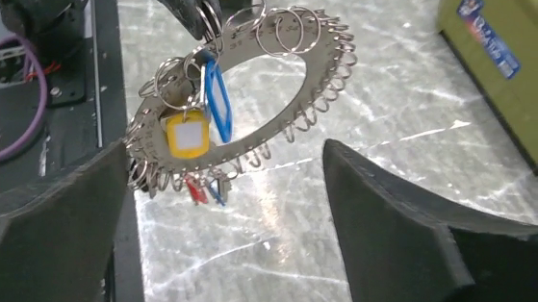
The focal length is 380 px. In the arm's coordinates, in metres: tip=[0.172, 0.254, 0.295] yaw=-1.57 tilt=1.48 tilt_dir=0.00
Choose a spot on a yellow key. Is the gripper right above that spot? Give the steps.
Yellow key: at (186, 129)
Where the gripper would land: (233, 279)
Gap right in the image: about -0.021 m
Gap up in the image: about 0.027 m
Image right, in the arm's axes = (cos(yaw), sin(yaw)) = (cos(-1.57), sin(-1.57)) = (0.001, -1.000)
Image up, in the arm's axes = (-sin(yaw), cos(yaw)) = (1.000, 0.001)
Move = gap right * image right + gap up * image up = -0.021 * (0.001, -1.000) + 0.027 * (1.000, 0.001) = (0.027, 0.021) m
Goal = tip + move = (0.172, 0.254) + (0.027, 0.021) = (0.199, 0.275) m
Distance to move = sqrt(0.027^2 + 0.021^2) = 0.034 m
Lined up (within 0.02 m)? 0.034 >= 0.02, so no
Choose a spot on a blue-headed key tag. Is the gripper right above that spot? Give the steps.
Blue-headed key tag: at (217, 100)
Where the gripper would land: (233, 279)
Gap right in the image: about -0.004 m
Gap up in the image: about 0.030 m
Image right, in the arm's axes = (cos(yaw), sin(yaw)) = (cos(-1.57), sin(-1.57)) = (0.001, -1.000)
Image up, in the arm's axes = (-sin(yaw), cos(yaw)) = (1.000, 0.001)
Move = gap right * image right + gap up * image up = -0.004 * (0.001, -1.000) + 0.030 * (1.000, 0.001) = (0.030, 0.004) m
Goal = tip + move = (0.172, 0.254) + (0.030, 0.004) = (0.202, 0.258) m
Distance to move = sqrt(0.030^2 + 0.004^2) = 0.030 m
Lined up (within 0.02 m)? 0.030 >= 0.02, so no
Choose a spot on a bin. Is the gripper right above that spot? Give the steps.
Bin: at (487, 11)
Where the gripper would land: (233, 279)
Gap right in the image: about 0.303 m
Gap up in the image: about 0.281 m
Image right, in the arm's axes = (cos(yaw), sin(yaw)) = (cos(-1.57), sin(-1.57)) = (0.001, -1.000)
Image up, in the arm's axes = (-sin(yaw), cos(yaw)) = (1.000, 0.001)
Move = gap right * image right + gap up * image up = 0.303 * (0.001, -1.000) + 0.281 * (1.000, 0.001) = (0.281, -0.303) m
Goal = tip + move = (0.172, 0.254) + (0.281, -0.303) = (0.453, -0.049) m
Distance to move = sqrt(0.281^2 + (-0.303)^2) = 0.413 m
Lined up (within 0.02 m)? 0.413 >= 0.02, so no
